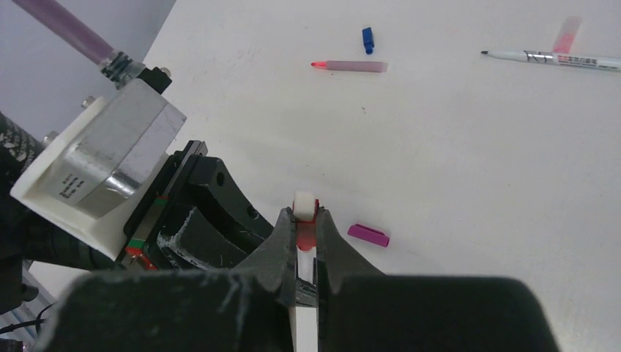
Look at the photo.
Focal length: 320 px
### Am I right that the spot at pixel <60, 148> is closer to the camera than the spot at pixel <488, 191>, or not? Format: JSON
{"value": true}

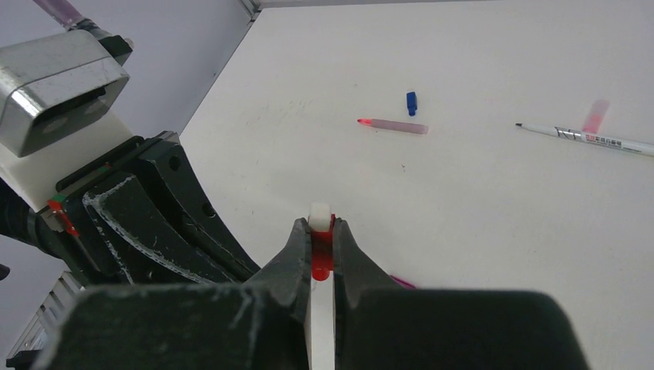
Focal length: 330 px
### Am I right that the spot at pixel <368, 183> is closer to the camera than the spot at pixel <499, 275>, or not? Format: JSON
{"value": false}

